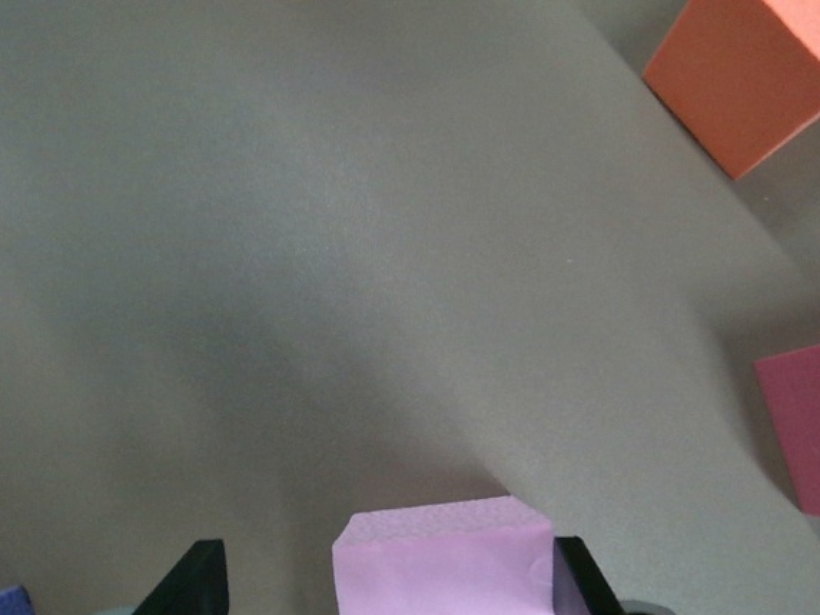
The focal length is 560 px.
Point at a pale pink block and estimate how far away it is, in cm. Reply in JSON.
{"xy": [444, 585], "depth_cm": 14.2}
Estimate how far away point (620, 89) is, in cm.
23.2
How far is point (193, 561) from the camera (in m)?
0.13
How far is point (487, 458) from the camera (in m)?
0.21
